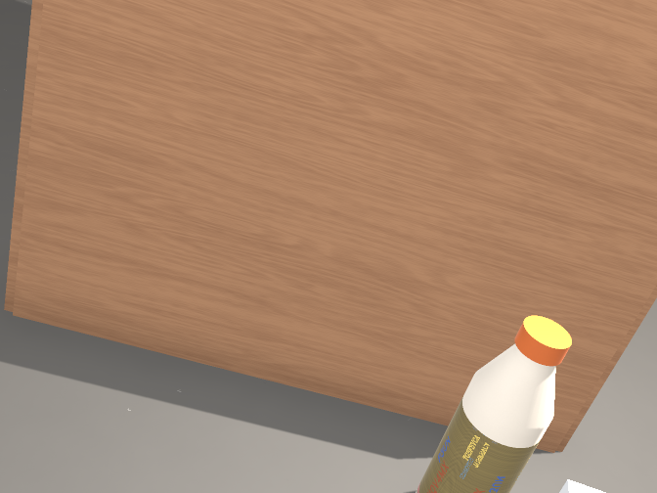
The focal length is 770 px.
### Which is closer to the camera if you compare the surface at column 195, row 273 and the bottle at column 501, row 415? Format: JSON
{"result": "bottle at column 501, row 415"}

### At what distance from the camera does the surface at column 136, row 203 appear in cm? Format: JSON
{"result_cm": 52.5}

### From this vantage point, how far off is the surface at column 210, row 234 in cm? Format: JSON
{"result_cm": 53.4}

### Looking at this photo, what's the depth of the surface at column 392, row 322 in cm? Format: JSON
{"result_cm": 56.2}

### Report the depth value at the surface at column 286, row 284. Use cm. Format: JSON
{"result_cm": 55.0}

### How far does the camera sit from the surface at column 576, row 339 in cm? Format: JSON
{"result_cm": 55.9}

